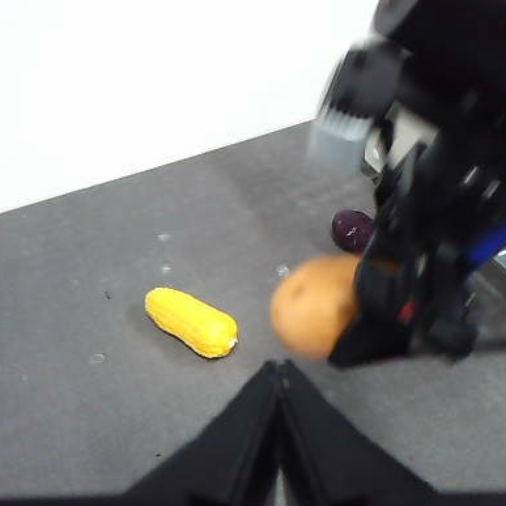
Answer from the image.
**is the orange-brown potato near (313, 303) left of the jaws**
No

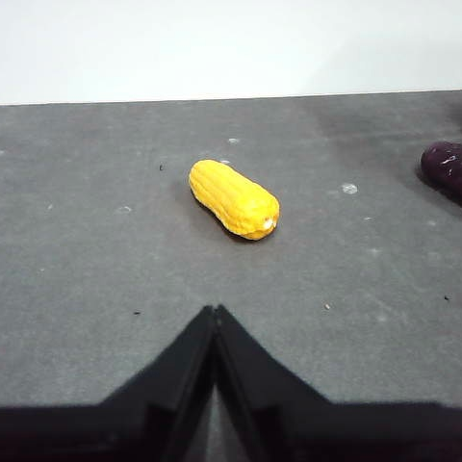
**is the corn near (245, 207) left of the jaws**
No

